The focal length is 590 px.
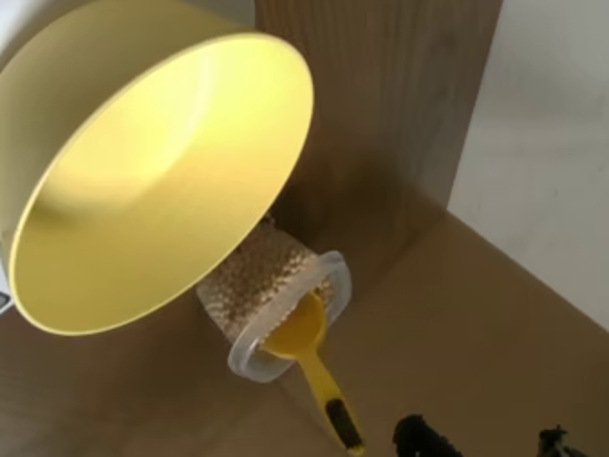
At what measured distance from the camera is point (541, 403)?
2.796ft

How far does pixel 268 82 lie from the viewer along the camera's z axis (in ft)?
0.66

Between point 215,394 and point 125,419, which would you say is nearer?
point 125,419

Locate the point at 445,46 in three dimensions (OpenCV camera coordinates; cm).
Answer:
(11.8, -15.5, 52.3)

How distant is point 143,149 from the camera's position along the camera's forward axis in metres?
0.23

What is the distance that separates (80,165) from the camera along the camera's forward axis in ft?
0.68

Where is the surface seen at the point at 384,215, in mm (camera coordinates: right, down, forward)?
(98, -15, 758)

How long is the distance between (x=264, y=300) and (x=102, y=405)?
0.19 meters

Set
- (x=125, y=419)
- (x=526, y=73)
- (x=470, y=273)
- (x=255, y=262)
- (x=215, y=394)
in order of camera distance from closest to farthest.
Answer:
(x=255, y=262), (x=125, y=419), (x=526, y=73), (x=215, y=394), (x=470, y=273)

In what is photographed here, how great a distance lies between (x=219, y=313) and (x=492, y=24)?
0.38m

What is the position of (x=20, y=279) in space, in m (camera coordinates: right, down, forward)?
(-0.084, 0.015, 0.167)

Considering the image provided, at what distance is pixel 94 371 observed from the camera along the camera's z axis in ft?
1.41

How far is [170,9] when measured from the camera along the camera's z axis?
16.0 cm

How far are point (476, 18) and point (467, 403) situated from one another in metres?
0.54

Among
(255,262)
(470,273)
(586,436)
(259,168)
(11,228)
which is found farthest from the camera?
(470,273)

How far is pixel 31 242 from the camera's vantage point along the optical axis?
7.55 inches

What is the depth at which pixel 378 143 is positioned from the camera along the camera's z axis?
56.0cm

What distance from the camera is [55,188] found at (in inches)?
8.08

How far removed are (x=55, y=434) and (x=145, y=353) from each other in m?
0.10

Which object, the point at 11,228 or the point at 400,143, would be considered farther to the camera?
the point at 400,143

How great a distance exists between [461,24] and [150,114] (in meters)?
0.38

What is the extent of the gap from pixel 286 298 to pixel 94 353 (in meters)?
0.14

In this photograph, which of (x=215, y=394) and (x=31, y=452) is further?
(x=215, y=394)
